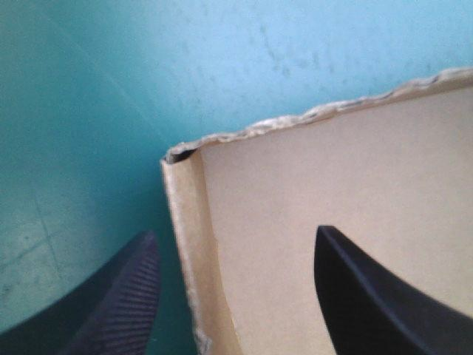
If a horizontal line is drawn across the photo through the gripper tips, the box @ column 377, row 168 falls above it.
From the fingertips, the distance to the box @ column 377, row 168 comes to 5.9in.
